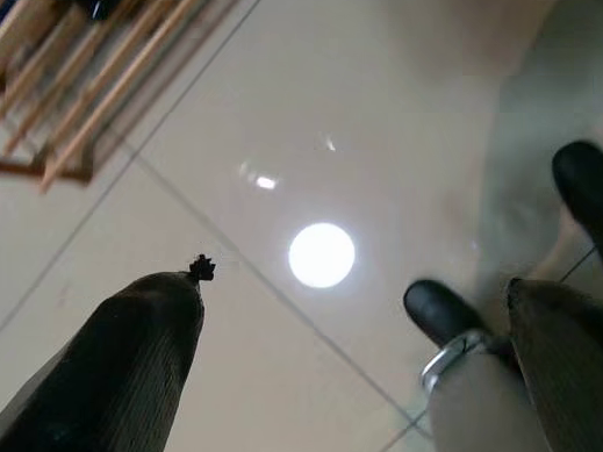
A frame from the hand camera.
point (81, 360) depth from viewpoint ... 6.4 centimeters
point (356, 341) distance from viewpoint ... 66.9 centimeters
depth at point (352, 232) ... 66.5 centimeters
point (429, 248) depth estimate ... 64.1 centimeters
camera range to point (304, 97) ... 67.5 centimeters
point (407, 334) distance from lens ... 65.1 centimeters
